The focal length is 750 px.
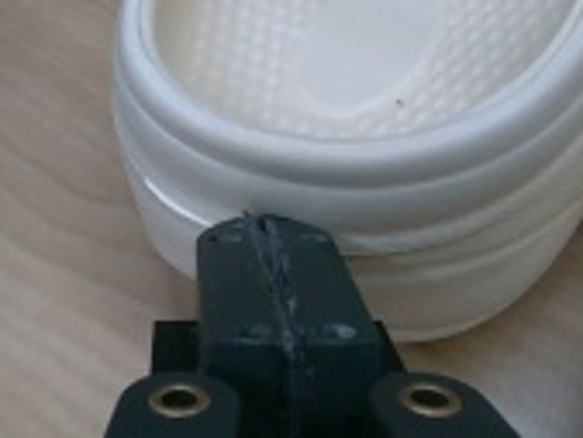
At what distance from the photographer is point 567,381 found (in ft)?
0.484

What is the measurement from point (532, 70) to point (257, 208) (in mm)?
40

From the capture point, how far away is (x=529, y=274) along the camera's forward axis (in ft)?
0.446

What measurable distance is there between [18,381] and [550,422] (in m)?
0.107

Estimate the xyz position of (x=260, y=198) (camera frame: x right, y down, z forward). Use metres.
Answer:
(-0.005, -0.003, 0.106)

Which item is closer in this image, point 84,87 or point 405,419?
point 405,419

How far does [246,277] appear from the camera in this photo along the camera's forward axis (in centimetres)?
9.0

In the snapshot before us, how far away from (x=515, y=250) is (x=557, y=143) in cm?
2.2

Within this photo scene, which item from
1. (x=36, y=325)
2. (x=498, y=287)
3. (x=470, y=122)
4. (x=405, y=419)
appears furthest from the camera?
(x=36, y=325)

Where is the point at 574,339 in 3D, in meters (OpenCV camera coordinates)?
(0.054, 0.023, 0.152)

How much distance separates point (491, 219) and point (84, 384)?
0.093m

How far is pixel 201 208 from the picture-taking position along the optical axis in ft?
0.377

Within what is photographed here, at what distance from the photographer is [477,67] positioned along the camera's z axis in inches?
5.63

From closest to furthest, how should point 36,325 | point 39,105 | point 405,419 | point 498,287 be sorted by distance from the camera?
point 405,419, point 498,287, point 36,325, point 39,105

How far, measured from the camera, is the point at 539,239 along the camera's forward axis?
122mm

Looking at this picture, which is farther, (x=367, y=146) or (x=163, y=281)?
(x=163, y=281)

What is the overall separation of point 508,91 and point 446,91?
0.043m

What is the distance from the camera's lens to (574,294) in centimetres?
15.7

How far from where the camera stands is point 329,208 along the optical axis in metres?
0.102

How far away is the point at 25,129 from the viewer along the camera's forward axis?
0.639ft

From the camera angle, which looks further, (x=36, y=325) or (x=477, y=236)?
(x=36, y=325)

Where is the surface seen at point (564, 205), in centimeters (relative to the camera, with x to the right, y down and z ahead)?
(4.1, -0.2, 12.0)
